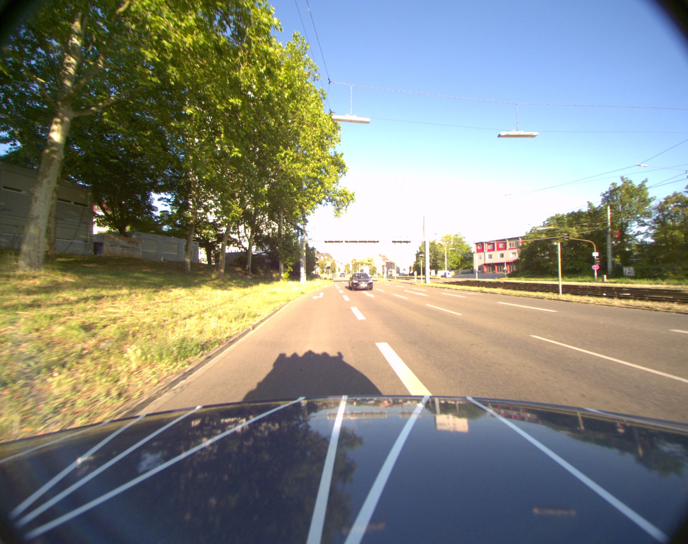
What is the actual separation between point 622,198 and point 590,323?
142 feet

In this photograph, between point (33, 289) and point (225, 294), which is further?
point (225, 294)

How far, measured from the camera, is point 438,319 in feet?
27.6

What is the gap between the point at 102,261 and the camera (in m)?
18.5

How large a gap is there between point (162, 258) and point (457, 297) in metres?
27.7

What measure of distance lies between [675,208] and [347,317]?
4335 cm

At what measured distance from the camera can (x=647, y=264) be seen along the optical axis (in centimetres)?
3199

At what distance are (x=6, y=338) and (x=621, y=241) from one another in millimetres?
57390

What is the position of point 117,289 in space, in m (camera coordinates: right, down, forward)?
(-9.38, 0.59, 9.96)

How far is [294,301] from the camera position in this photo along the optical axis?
15.6 meters

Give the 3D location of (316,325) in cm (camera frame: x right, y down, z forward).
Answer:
(-96, 170, 816)

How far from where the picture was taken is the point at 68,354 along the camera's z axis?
4584 millimetres

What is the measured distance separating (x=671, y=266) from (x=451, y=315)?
41438mm

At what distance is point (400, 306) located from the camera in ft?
38.3

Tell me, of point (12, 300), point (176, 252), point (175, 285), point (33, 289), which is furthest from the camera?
point (176, 252)

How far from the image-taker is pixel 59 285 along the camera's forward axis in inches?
335

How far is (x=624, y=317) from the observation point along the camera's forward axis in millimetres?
8225

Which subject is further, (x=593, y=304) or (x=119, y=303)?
(x=593, y=304)

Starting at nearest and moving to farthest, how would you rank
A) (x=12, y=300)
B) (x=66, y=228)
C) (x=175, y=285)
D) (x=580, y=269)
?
(x=12, y=300) < (x=175, y=285) < (x=66, y=228) < (x=580, y=269)

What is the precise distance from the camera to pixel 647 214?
33.6 m

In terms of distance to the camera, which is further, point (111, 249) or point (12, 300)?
point (111, 249)

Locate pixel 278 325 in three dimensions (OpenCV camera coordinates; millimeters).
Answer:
(-2305, 1742, 8366)

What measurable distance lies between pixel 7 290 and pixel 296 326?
8.26m
